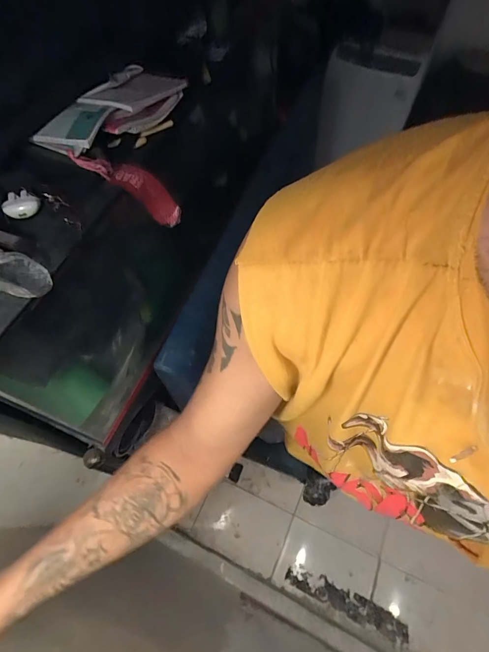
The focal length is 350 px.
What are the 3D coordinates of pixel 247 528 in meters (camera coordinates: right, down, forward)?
(0.015, 0.934, 1.610)

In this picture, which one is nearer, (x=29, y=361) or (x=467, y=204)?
(x=467, y=204)

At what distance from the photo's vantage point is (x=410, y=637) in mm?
1478

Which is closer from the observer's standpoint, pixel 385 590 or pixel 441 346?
pixel 441 346

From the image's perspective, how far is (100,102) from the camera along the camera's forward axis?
55.0cm

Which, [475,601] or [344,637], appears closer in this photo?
[344,637]

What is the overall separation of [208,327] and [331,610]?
1.427 metres

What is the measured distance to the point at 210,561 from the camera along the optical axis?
4.877 feet

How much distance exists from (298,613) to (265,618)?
18.7 centimetres

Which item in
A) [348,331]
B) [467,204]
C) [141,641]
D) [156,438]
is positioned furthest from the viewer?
[141,641]

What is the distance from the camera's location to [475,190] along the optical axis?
157mm

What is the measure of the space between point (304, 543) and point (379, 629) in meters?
0.421

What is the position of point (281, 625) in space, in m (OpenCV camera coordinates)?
(0.140, 1.147, 1.337)

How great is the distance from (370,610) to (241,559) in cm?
59.0

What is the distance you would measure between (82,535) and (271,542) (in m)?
1.516

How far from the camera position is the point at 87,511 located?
35.0 cm

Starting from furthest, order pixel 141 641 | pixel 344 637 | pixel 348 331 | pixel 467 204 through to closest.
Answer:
pixel 344 637 → pixel 141 641 → pixel 348 331 → pixel 467 204

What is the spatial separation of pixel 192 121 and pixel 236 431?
67.3 cm

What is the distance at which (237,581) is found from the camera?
1.466 meters

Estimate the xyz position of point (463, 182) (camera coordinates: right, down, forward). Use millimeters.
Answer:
(101, -67, 162)

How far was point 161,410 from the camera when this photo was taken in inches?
61.96

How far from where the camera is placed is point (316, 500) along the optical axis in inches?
51.45

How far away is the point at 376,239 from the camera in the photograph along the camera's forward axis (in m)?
0.191
